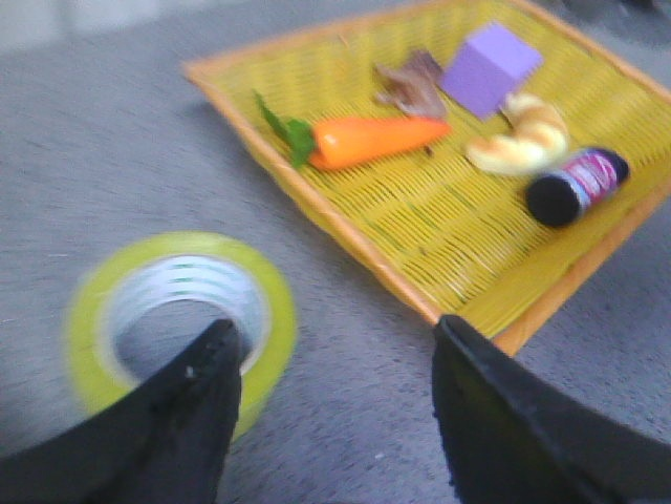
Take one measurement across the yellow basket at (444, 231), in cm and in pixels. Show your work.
Actual size ≈ 27.5 cm
Edge pixels: (340, 21), (604, 258)
Apparent size = √((604 - 340)² + (258 - 21)²) = 355 px
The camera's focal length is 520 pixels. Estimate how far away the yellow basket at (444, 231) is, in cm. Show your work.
Depth = focal length · actual size / apparent size = 520 · 27.5 / 355 = 40.3 cm
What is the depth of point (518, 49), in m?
0.477
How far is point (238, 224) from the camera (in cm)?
36.2
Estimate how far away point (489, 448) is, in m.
0.083
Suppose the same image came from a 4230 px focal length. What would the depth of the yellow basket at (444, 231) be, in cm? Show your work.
Depth = focal length · actual size / apparent size = 4230 · 27.5 / 355 = 327.7 cm
